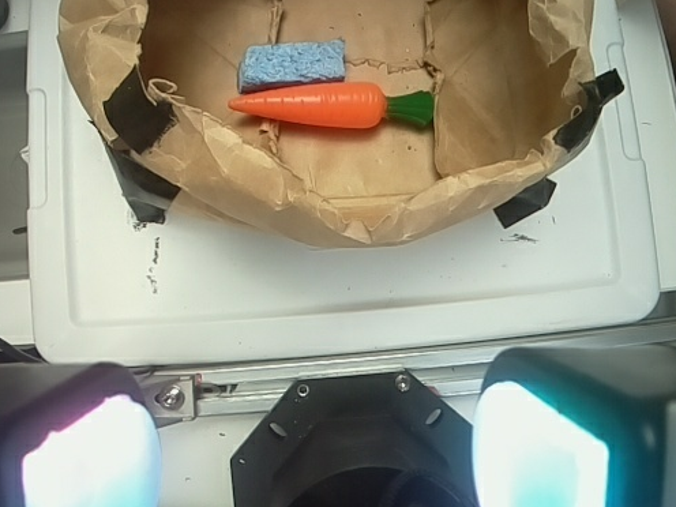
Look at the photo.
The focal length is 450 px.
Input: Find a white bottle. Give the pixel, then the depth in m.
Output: No white bottle in this image.
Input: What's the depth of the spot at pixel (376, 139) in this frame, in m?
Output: 0.294 m.
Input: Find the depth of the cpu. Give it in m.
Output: Cpu not visible.
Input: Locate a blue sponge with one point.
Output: (290, 62)
